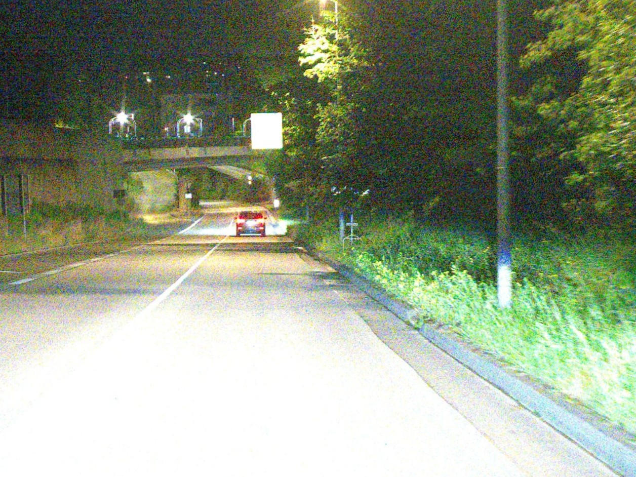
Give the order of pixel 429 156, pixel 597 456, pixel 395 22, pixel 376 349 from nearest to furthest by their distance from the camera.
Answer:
pixel 597 456
pixel 376 349
pixel 395 22
pixel 429 156

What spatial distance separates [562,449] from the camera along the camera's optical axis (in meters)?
11.3

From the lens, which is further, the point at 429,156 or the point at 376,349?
the point at 429,156

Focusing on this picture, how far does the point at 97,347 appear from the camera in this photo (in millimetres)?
19436

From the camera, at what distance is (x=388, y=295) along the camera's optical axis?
1202 inches

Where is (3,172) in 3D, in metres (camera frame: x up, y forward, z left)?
(2.97, 78.78, 14.36)

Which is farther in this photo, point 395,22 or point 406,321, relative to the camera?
point 395,22

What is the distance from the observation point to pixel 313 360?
18.1m

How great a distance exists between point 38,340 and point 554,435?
373 inches

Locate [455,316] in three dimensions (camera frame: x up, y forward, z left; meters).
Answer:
(-0.94, 21.06, -1.67)

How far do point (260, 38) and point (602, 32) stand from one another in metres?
48.7

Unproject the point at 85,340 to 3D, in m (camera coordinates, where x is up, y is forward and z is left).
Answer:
(-1.19, 20.35, 2.74)

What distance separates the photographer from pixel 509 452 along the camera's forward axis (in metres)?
11.2

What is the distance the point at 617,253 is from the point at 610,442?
37.6 ft

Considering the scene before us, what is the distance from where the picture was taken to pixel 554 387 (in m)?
13.7

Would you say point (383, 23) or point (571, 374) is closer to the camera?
point (571, 374)

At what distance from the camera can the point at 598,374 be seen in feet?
42.7

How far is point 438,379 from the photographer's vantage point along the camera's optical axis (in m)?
16.3

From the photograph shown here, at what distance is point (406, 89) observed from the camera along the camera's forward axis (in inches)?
1671

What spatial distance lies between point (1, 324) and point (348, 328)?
4607 mm

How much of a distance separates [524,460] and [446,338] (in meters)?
9.46

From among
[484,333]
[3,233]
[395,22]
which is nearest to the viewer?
[484,333]

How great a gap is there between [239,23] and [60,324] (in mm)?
44652
